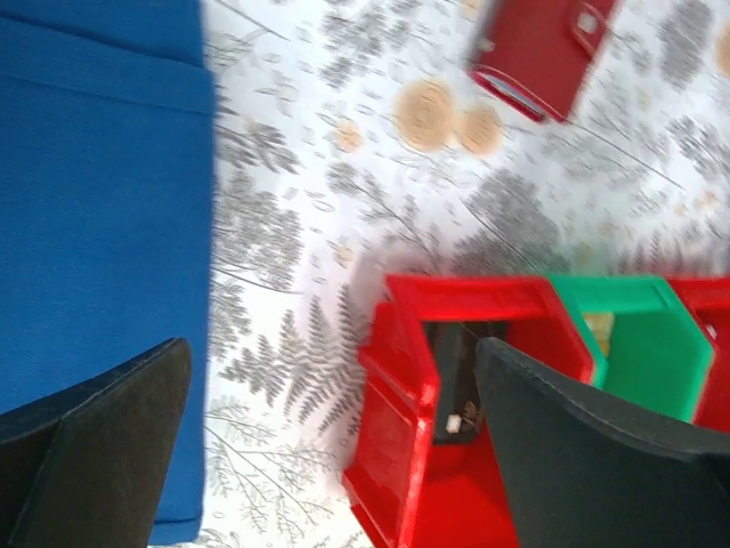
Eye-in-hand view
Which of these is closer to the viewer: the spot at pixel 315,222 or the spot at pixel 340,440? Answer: spot at pixel 315,222
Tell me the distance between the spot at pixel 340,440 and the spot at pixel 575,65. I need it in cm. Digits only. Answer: 27.8
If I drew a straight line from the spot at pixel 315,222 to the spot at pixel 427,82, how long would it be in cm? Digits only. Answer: 10.4
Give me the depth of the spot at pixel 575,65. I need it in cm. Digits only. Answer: 30.4
